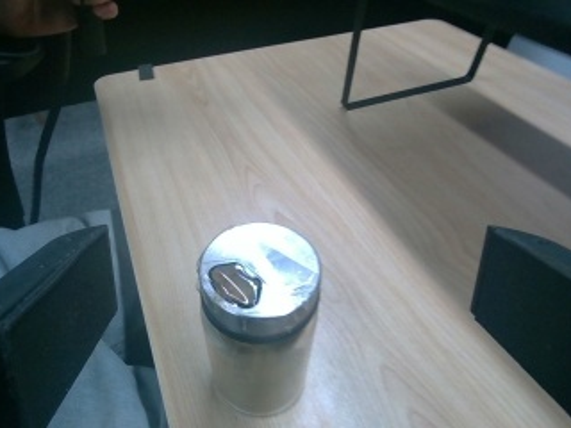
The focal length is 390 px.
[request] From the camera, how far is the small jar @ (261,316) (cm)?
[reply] About 18.8 centimeters.
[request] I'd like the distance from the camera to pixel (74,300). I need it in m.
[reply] About 0.073 meters.
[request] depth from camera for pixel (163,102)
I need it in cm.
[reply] About 60.5 centimeters.
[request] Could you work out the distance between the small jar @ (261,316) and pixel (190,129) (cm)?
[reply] About 42.0 centimeters.
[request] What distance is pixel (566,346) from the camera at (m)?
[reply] About 0.073 meters.
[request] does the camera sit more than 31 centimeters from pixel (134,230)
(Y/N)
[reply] Y.
